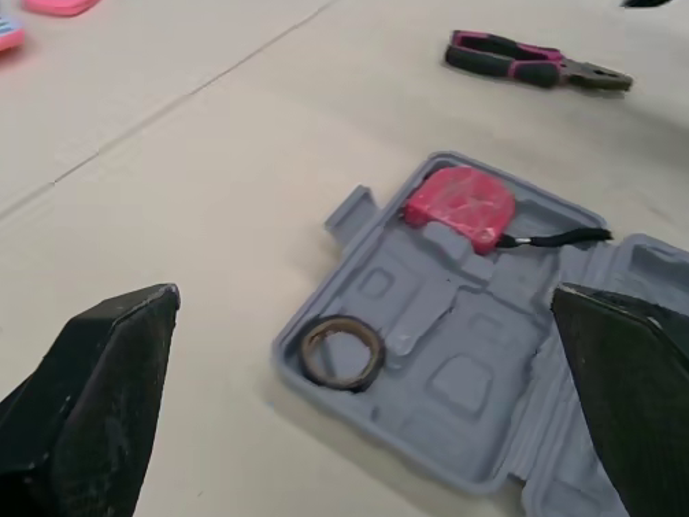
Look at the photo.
(1) In three-dimensional space, how far apart are the spot at pixel (354, 207) and the spot at pixel (311, 299) (centimetres)? A rough figure will do. Reply in plain English.
Solution: approx 6 cm
(2) In three-dimensional space, how far apart are the spot at pixel (410, 512) and the pliers @ (530, 61) (centimetres)? A rough figure will do. Reply in plain English.
Solution: approx 37 cm
(3) In three-dimensional space, how far apart are the spot at pixel (143, 436) and the spot at pixel (252, 36) (centimetres)? A rough figure will do. Reply in plain English.
Solution: approx 46 cm
(4) In three-dimensional space, how far apart are the spot at pixel (521, 413) and the spot at pixel (507, 211) (centimetres)? A rough figure will do. Reply in plain English.
Solution: approx 13 cm
(5) please estimate depth for the pliers @ (530, 61)
[centimetres] A rough figure will do. Reply in plain English.
Solution: I'd say 45 cm.
(6) is the spot at pixel (521, 413) further away than 11 cm from cam
True or false?
Solution: True.
(7) How far does the spot at pixel (252, 36) lie from the point of view of this shot (centimetres)? A rough figure will do. Reply in plain English.
Solution: Somewhere near 48 cm.
(8) Tell me the distance from the viewpoint to the spot at pixel (354, 207). [centimetres] A rough figure will do. Reply in plain English.
Solution: The camera is 31 cm from the spot at pixel (354, 207).
